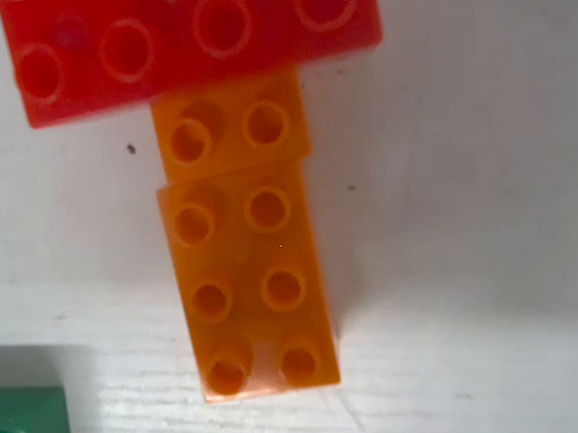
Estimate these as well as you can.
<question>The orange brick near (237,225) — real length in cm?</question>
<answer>4.6 cm.</answer>
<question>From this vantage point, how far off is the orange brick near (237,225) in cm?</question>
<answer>11.1 cm.</answer>
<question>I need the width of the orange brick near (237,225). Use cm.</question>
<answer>3.0 cm.</answer>
